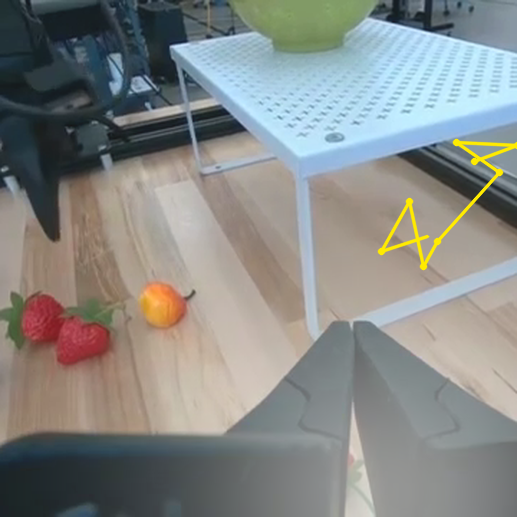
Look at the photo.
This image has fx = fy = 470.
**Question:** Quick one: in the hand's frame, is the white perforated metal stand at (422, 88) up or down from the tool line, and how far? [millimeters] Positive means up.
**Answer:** 54

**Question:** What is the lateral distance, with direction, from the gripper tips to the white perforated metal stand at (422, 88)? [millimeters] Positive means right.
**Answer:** 62

